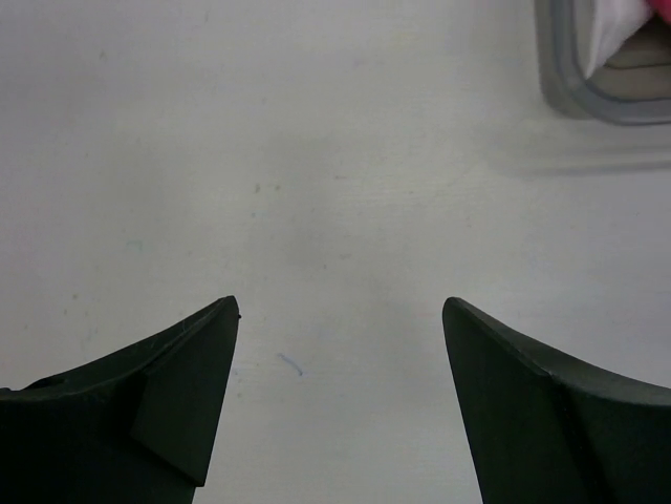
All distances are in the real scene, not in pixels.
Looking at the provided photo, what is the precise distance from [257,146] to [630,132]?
0.265 meters

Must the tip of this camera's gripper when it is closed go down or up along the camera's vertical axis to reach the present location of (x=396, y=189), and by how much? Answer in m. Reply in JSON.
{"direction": "up", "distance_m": 0.068}

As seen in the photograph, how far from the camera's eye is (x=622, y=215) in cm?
28.7

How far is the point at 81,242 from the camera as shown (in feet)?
1.048

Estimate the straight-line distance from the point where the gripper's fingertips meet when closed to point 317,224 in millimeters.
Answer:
162

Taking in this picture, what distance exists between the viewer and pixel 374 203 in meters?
0.300

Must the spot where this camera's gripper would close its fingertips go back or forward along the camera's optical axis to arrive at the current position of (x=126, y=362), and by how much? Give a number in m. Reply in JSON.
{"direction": "back", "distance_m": 0.063}

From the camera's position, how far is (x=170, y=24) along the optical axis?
1.005ft

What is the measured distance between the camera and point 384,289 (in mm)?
303

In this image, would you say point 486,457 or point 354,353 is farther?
point 354,353

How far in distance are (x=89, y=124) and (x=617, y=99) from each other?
38.6 cm

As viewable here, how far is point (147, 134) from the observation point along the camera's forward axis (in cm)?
31.2

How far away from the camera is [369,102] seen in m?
0.297

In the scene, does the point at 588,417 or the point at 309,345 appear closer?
the point at 588,417

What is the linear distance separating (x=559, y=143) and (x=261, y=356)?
0.871 feet

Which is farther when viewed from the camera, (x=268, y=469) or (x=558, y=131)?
(x=268, y=469)

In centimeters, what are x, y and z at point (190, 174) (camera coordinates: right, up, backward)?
(-11.6, 6.3, -31.0)

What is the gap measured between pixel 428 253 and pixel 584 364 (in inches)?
8.50

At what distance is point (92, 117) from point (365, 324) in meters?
0.263

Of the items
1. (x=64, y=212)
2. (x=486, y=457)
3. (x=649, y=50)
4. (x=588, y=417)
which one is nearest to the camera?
(x=588, y=417)

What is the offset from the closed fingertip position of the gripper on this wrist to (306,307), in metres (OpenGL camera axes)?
(-0.026, -0.018, -0.159)

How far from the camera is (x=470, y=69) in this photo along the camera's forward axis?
0.291m

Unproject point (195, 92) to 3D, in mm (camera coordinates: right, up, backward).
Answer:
(-111, 124, -307)

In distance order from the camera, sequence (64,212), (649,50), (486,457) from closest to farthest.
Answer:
1. (486,457)
2. (649,50)
3. (64,212)

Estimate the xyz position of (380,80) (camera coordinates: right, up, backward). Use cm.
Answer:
(2.6, 12.8, -29.6)

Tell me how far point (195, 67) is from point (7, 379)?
0.952 ft

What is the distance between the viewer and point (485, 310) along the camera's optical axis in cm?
29.8
